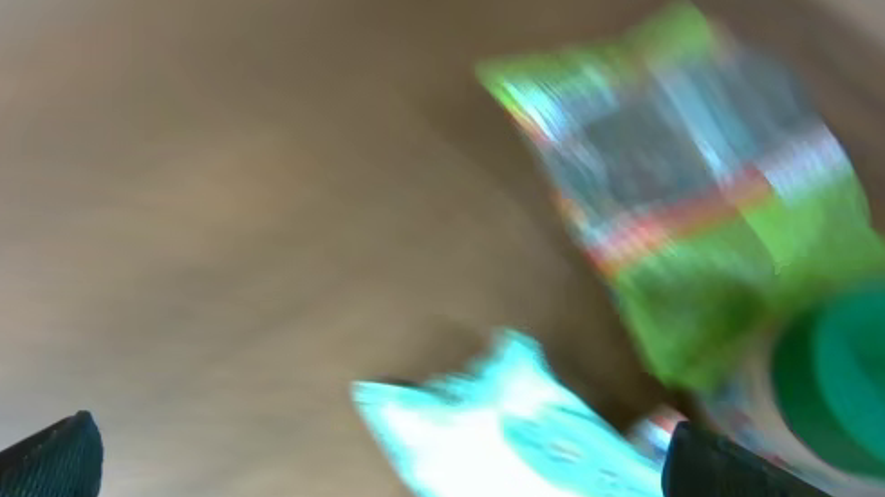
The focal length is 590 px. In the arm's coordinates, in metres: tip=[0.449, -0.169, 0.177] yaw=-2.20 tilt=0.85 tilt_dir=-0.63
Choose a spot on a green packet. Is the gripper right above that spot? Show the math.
Green packet: at (710, 199)
Going straight down, the gripper lands at: (382, 477)
Gap right in the image: about 0.159 m
Gap up in the image: about 0.125 m
Image right, in the arm's axes = (cos(yaw), sin(yaw)) = (cos(-2.20), sin(-2.20)) = (-0.589, -0.808)
Image up, in the arm's axes = (-sin(yaw), cos(yaw)) = (0.808, -0.589)
Move = gap right * image right + gap up * image up = 0.159 * (-0.589, -0.808) + 0.125 * (0.808, -0.589) = (0.007, -0.202) m
New position = tip + move = (0.449, -0.169) + (0.007, -0.202) = (0.456, -0.371) m
Length of the move = sqrt(0.007^2 + (-0.202)^2) = 0.202 m
Lined up (within 0.02 m)? 0.202 >= 0.02, so no
